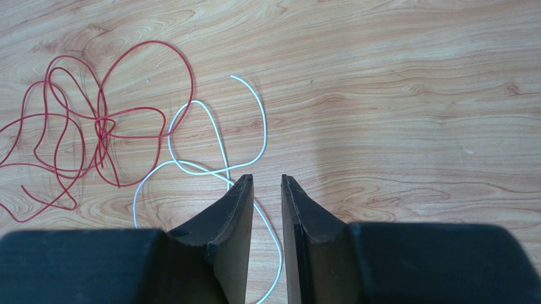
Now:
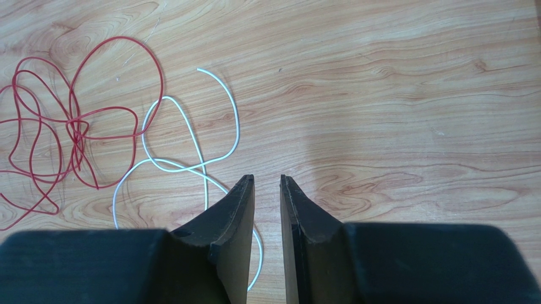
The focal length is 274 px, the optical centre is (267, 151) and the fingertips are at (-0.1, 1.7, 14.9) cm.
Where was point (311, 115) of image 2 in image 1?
[340, 126]
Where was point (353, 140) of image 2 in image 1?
[380, 154]
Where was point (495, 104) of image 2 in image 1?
[527, 127]
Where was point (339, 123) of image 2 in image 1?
[368, 137]
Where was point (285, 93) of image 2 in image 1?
[315, 105]
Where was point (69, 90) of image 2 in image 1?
[98, 89]
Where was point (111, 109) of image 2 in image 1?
[140, 109]
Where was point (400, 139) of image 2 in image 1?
[428, 155]
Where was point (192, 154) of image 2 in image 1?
[217, 158]
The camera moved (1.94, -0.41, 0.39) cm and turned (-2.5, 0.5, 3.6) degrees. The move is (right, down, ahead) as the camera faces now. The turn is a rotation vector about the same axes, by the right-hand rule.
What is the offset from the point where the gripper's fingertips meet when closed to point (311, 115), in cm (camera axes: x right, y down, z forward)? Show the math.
Match in image 1: (340, 126)
Lens distortion: small
Without the rotation = (340, 126) rotated by (2.5, -0.5, -3.6) degrees = (336, 109)
Shift in x = 336 − 311 = 25 px
Pixels from centre = 336 − 267 = 69 px
Depth = (focal length × move right − pixels from centre × move ahead) / shift = (274 × 1.94 − 69 × 0.39) / 25 = (531.56 − 26.91) / 25 = 504.65 / 25 = 20.2 cm
Right of the camera = (x − centre x) × depth / focal length = (311 − 267) × 20.2 / 274 = 3.2 cm
Down from the camera = (y − centre y) × depth / focal length = (115 − 151) × 20.2 / 274 = -2.7 cm
From the fingertips = (right, down, depth) − fingertips = (3.2, -2.7, 20.2) − (-0.1, 1.7, 14.9) = (3.3, -4.4, 5.3) cm
Would closing now pinch that exact spot? no
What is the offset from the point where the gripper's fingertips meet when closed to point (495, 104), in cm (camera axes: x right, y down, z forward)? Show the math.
Match in image 1: (527, 127)
Lens distortion: small
Without the rotation = (527, 127) rotated by (2.5, -0.5, -3.6) degrees = (522, 99)
Shift in x = 522 − 495 = 27 px
Pixels from centre = 522 − 267 = 255 px
Depth = (focal length × move right − pixels from centre × move ahead) / shift = (274 × 1.94 − 255 × 0.39) / 27 = (531.56 − 99.45) / 27 = 432.11 / 27 = 16.0 cm
Right of the camera ≈ 13.6 cm
Down from the camera ≈ -2.7 cm
From the fingertips = (right, down, depth) − fingertips = (13.6, -2.7, 16.0) − (-0.1, 1.7, 14.9) = (13.7, -4.4, 1.1) cm
Would closing now pinch that exact spot? no
